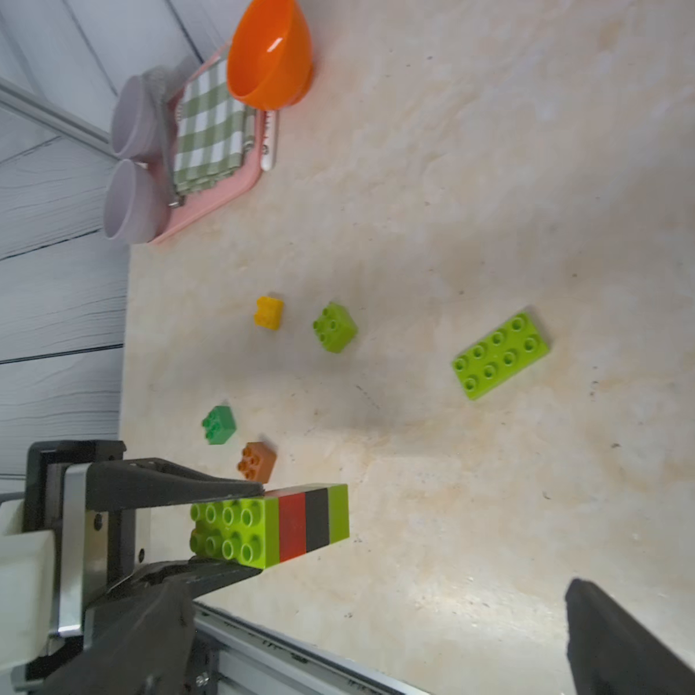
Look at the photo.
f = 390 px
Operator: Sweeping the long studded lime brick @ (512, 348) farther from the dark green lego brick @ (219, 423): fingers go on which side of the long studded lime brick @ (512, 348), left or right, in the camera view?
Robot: left
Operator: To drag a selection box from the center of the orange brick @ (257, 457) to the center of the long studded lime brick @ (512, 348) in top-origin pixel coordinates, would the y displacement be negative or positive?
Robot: negative
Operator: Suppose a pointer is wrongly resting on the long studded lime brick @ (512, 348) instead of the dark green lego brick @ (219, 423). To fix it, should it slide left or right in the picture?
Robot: left
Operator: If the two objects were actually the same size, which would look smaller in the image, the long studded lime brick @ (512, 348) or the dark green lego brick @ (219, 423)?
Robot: the dark green lego brick
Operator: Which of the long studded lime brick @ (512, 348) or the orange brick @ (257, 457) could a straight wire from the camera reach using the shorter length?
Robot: the long studded lime brick
